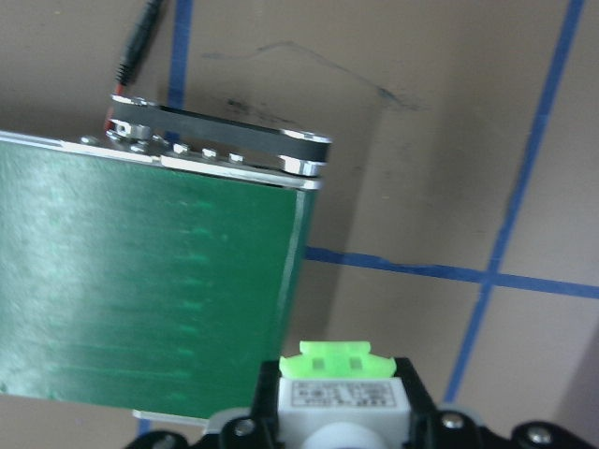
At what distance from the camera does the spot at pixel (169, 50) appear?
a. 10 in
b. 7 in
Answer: a.
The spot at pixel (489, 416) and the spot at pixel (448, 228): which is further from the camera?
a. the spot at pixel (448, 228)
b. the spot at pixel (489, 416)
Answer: b.
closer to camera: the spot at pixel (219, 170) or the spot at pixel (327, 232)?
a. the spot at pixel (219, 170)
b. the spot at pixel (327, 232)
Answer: a.
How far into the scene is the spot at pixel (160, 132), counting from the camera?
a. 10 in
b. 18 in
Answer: a.
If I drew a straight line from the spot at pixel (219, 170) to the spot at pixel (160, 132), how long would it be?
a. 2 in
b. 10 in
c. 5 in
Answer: a.
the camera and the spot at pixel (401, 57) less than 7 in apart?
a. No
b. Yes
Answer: a.
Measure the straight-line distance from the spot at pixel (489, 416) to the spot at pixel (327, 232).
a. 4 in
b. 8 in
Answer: b.
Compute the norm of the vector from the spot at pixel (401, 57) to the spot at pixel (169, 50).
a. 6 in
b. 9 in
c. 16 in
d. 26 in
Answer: a.
